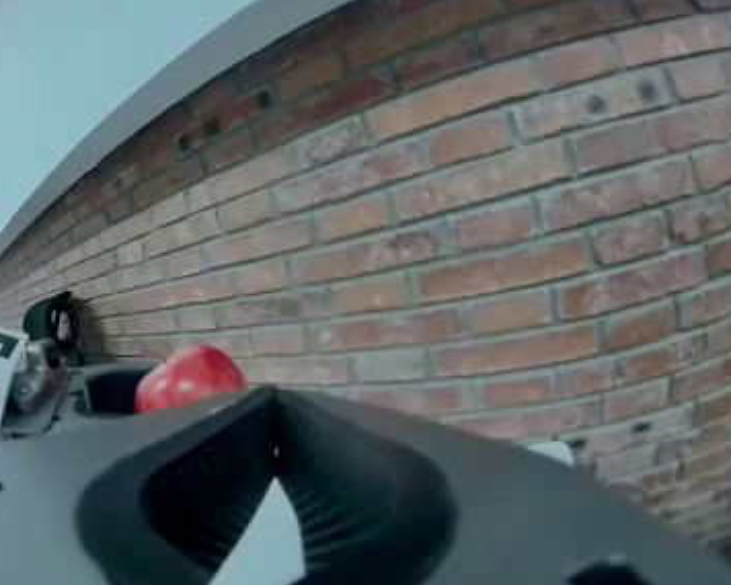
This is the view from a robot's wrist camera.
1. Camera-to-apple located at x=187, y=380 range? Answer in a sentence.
It's roughly 183 mm from the lens.
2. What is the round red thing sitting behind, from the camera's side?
The dark gripper fingers.
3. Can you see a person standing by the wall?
No, there is no person in view.
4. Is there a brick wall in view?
Yes, a brick wall fills much of the view.
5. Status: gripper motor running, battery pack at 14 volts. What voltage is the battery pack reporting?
14 volts
